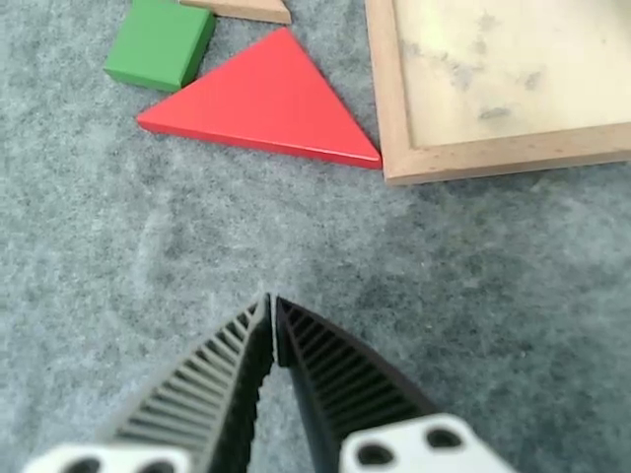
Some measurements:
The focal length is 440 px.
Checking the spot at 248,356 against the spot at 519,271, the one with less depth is the spot at 248,356.
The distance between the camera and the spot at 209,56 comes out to 17.1 cm.
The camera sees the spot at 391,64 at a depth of 15.7 cm.
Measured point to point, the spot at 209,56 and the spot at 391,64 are 6.9 cm apart.
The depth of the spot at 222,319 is 15.0 cm.
